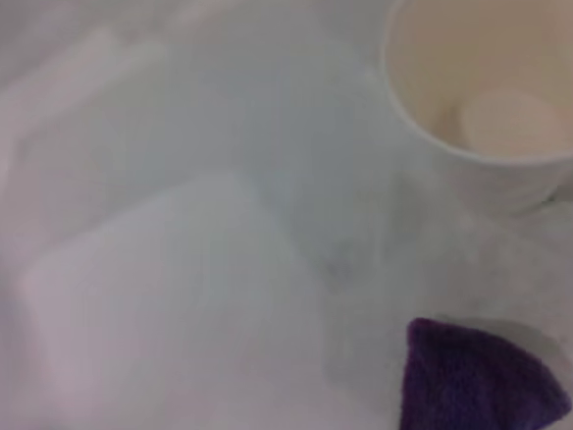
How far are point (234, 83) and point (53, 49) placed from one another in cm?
13.9

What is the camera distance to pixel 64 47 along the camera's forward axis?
0.40 metres

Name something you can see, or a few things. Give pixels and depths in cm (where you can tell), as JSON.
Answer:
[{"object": "tabletop", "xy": [174, 277], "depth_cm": 31.5}, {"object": "rag", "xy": [472, 388]}]

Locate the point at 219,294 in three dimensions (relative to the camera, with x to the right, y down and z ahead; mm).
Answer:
(-34, 41, 305)

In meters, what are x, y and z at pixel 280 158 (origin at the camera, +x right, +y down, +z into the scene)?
(-0.003, -0.030, 0.320)

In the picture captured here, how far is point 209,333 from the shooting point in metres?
0.30

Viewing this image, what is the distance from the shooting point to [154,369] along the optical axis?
303mm

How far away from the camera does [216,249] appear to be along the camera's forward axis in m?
0.31

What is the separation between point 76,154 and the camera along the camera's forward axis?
36.1 cm

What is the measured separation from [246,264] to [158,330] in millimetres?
57

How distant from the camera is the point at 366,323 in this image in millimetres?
277

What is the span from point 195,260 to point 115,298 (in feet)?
0.16

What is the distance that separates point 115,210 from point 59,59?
12.3 centimetres

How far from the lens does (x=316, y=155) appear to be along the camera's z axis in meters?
0.31

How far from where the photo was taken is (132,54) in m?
0.38
